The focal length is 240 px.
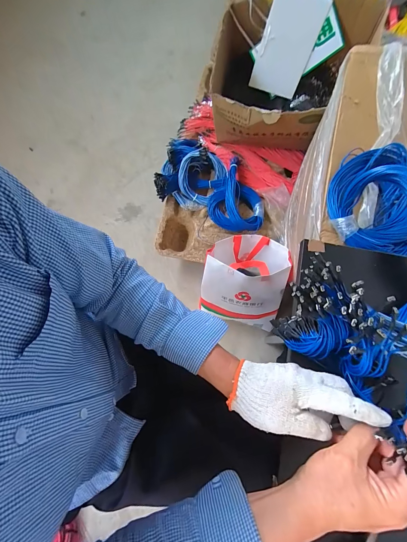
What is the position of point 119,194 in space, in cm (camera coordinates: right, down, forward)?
(-41.9, -38.7, 122.0)

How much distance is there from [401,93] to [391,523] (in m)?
0.782

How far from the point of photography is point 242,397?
0.950 ft

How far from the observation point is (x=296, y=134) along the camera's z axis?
35.68 inches

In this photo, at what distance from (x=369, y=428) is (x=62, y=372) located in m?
0.401

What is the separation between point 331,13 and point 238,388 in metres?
1.276

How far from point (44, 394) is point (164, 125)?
124.6 centimetres

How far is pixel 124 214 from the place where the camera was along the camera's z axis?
3.881 ft

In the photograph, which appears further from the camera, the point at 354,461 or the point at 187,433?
the point at 187,433

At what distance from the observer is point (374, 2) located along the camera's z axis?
0.824 meters

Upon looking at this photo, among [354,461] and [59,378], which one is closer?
[354,461]

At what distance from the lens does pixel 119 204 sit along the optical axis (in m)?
1.211

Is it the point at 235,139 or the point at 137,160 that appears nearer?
the point at 235,139

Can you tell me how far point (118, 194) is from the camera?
1223 mm

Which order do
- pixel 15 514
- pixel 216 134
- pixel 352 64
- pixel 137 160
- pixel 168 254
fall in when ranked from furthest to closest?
pixel 137 160, pixel 216 134, pixel 168 254, pixel 352 64, pixel 15 514

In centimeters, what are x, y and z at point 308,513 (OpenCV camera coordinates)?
(10.2, 23.7, 23.7)

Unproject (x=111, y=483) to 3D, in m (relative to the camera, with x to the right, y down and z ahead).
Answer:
(-0.142, 0.328, 0.375)

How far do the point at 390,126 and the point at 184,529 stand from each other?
840 millimetres

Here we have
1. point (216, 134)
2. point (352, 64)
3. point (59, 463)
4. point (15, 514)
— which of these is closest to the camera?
point (15, 514)

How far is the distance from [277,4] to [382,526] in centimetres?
131.7

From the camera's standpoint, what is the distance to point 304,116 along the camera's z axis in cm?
79.5

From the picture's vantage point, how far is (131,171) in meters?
1.244

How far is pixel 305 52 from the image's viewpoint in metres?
1.009
